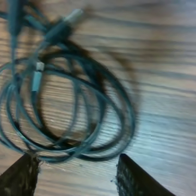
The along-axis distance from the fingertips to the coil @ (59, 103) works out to 3 inches.
